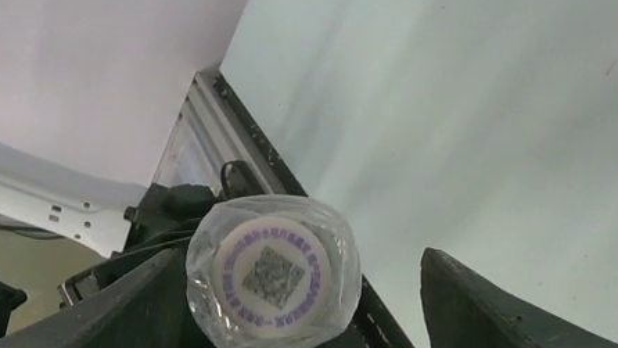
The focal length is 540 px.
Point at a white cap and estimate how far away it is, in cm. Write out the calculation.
Pixel: (270, 276)
Endpoints: (240, 225), (303, 326)
Span in the image = sqrt((303 - 240)^2 + (326 - 225)^2) = 119 px
Physical span: about 3.6 cm
Distance = focal length * physical span / span in the image = 540 * 3.6 / 119 = 16.3 cm
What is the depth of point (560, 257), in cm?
33.4
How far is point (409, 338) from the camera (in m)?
0.423
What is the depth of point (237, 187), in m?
0.611
